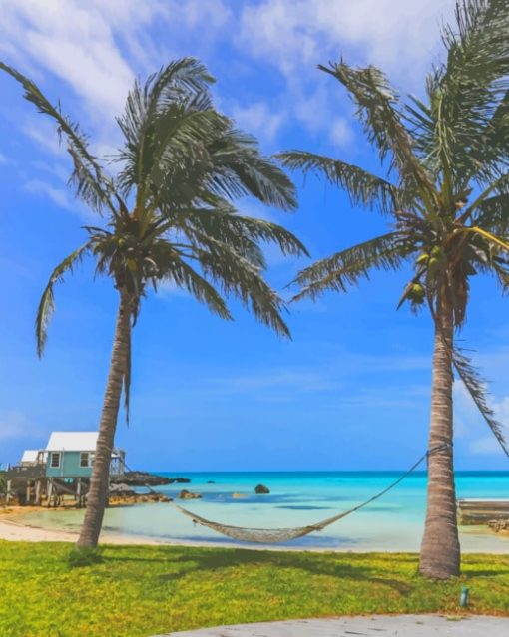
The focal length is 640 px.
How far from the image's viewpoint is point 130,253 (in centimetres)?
1221

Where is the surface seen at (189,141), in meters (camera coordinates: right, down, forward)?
(-1.17, -3.17, 11.38)

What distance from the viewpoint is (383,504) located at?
54.2 metres

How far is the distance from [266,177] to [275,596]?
815 cm

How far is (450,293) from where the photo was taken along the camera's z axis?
1113cm

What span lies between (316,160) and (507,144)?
134 inches

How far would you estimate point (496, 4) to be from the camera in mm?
9641

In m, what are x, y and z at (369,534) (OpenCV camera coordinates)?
(5.02, 9.43, 27.73)

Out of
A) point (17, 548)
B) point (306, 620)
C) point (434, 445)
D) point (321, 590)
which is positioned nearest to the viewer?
point (306, 620)

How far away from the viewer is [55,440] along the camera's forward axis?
4409cm

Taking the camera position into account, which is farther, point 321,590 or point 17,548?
point 17,548

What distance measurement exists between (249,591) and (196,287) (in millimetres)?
6824

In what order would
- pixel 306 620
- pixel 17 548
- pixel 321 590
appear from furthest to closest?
pixel 17 548
pixel 321 590
pixel 306 620

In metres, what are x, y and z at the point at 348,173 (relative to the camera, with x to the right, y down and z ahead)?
(1.80, -2.76, 12.16)

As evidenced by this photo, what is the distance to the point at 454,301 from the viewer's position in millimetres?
11219

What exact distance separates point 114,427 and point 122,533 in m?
13.8

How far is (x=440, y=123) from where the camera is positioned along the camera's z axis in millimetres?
10227

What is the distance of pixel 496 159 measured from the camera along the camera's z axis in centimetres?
1096

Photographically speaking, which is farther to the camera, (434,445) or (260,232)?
(260,232)

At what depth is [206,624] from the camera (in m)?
7.43

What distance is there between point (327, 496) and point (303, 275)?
62361mm

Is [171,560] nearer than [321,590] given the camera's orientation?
No

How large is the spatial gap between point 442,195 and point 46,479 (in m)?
35.5
